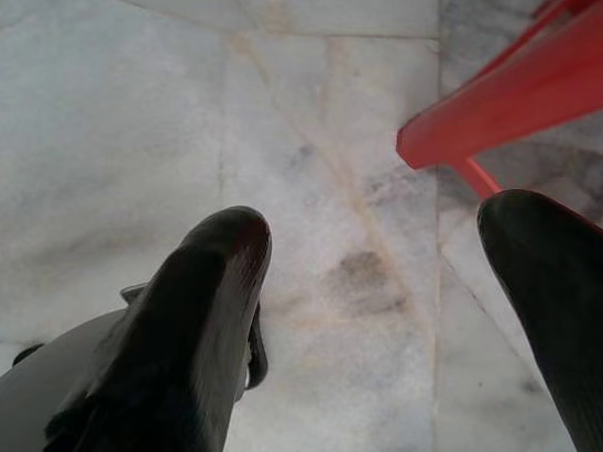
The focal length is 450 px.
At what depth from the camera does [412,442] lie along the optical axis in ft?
2.09

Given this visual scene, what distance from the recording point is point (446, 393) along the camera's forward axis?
2.106 ft

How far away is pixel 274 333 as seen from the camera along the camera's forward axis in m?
0.63

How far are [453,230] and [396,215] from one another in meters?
0.09

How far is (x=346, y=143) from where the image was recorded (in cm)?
63.8

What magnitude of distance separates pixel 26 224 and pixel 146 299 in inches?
25.92

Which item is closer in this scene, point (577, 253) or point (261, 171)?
point (577, 253)

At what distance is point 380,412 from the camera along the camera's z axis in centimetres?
63.3

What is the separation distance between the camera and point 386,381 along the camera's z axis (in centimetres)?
63.2

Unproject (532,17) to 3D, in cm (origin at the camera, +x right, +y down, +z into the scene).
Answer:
(34.6, -31.3, 65.5)

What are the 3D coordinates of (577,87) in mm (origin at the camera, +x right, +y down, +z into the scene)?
(179, -90, 283)

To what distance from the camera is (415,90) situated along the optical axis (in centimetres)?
64.4

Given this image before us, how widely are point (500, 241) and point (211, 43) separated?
2.063 ft

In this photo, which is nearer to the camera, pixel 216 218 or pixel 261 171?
pixel 216 218

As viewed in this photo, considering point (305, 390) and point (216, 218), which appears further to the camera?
point (305, 390)

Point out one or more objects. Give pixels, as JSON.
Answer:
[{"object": "red stool", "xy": [539, 73]}]

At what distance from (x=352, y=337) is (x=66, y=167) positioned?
46.1 cm

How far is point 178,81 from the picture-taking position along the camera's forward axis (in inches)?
24.97
